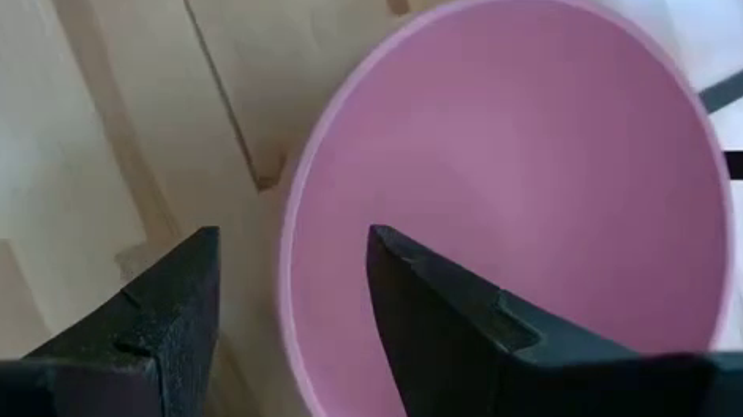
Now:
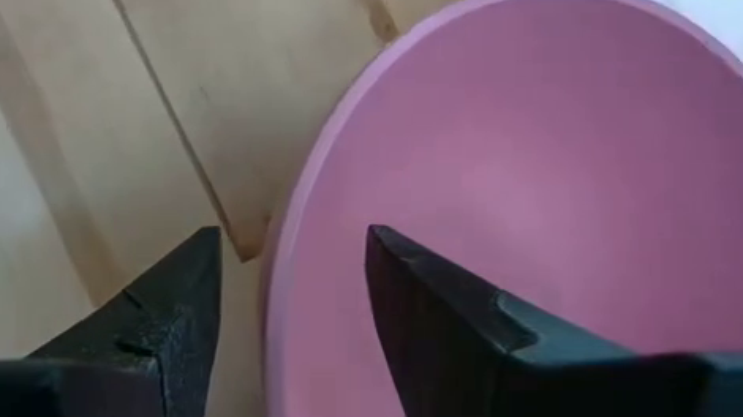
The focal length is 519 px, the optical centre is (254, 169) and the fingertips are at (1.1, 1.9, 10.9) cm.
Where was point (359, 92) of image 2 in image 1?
[365, 69]
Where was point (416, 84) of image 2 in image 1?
[417, 63]
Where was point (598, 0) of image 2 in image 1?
[578, 11]
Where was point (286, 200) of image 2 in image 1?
[297, 157]
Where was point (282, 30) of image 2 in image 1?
[308, 0]
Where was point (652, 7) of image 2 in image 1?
[622, 22]
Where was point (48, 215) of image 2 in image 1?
[103, 135]
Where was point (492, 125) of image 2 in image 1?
[477, 102]
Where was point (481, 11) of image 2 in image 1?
[476, 9]
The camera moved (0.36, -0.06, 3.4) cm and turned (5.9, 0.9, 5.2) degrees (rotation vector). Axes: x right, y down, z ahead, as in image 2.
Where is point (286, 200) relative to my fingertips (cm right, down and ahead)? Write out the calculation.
Match in image 1: (297, 157)
Lens distortion: small
Without the rotation = (297, 157) rotated by (-5.9, -0.9, -5.2) degrees = (290, 207)
Disparity in y = 207 − 200 = 7 px, too small to triangulate
Estimated depth ≈ 10.4 cm
Right of the camera = (x − centre x) × depth / focal length = (286 − 254) × 10.4 / 519 = 0.6 cm
Down from the camera = (y − centre y) × depth / focal length = (200 − 169) × 10.4 / 519 = 0.6 cm
From the fingertips = (right, down, depth) − fingertips = (0.6, 0.6, 10.4) − (1.1, 1.9, 10.9) = (-0.5, -1.3, -0.5) cm
Is that point where the fingertips would close? maybe
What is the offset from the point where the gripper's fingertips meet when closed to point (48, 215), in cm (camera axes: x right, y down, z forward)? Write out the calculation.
Match in image 1: (103, 135)
Lens distortion: small
Without the rotation = (103, 135) rotated by (-5.9, -0.9, -5.2) degrees = (94, 203)
Disparity in x = 94 − 48 = 46 px
Pixels from centre = 94 − 254 = -160 px
Depth = (focal length × move right − pixels from centre × move ahead) / disparity = (519 × 0.36 − (-160) × 3.4) / 46 = (186.84 − (-544)) / 46 = 730.84 / 46 = 15.9 cm
Right of the camera = (x − centre x) × depth / focal length = (48 − 254) × 15.9 / 519 = -6.3 cm
Down from the camera = (y − centre y) × depth / focal length = (215 − 169) × 15.9 / 519 = 1.4 cm
From the fingertips = (right, down, depth) − fingertips = (-6.3, 1.4, 15.9) − (1.1, 1.9, 10.9) = (-7.4, -0.5, 5.0) cm
Is that point where the fingertips would close? no
